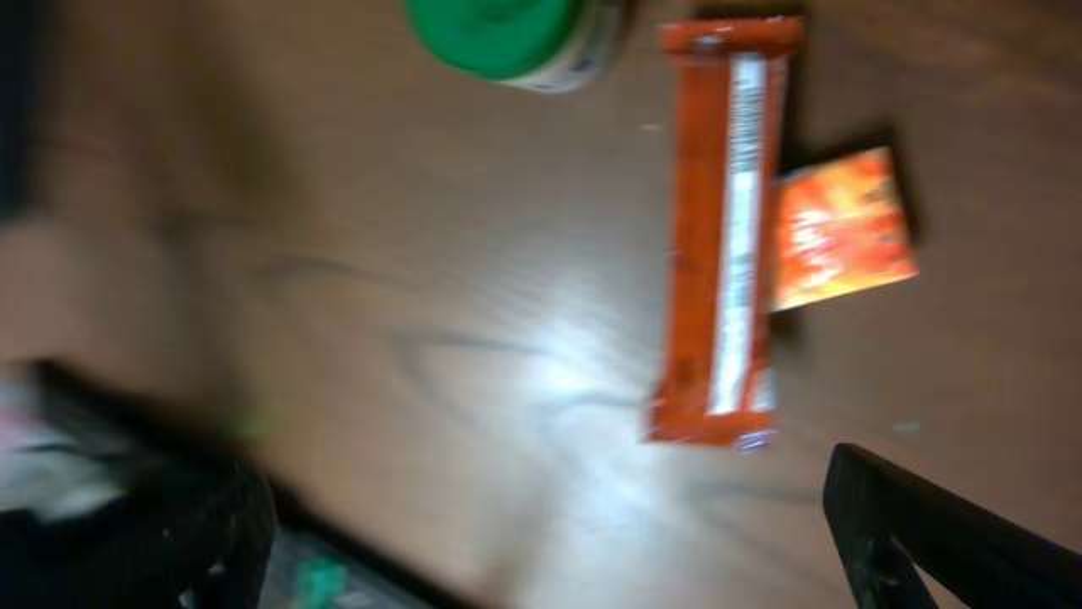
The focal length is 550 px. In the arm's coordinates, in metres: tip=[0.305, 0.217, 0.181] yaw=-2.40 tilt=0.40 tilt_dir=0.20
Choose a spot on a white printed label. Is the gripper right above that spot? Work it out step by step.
White printed label: pixel (734, 323)
Going straight down, the gripper lands at: (670, 290)
Offset right in the picture ≈ 0.031 m
Offset up in the picture ≈ -0.002 m
Picture right, in the arm's axes = (cos(yaw), sin(yaw)) = (cos(-2.40), sin(-2.40)) = (-0.737, -0.675)
Picture up, in the arm's axes = (-sin(yaw), cos(yaw)) = (0.675, -0.737)
Move = offset right * picture right + offset up * picture up = 0.031 * (-0.737, -0.675) + (-0.002) * (0.675, -0.737) = (-0.024, -0.019) m
Goal = tip + move = (0.305, 0.217) + (-0.024, -0.019) = (0.281, 0.198) m
Length of the move = sqrt((-0.024)^2 + (-0.019)^2) = 0.031 m
Lined up (within 0.02 m)? 0.031 >= 0.02, so no
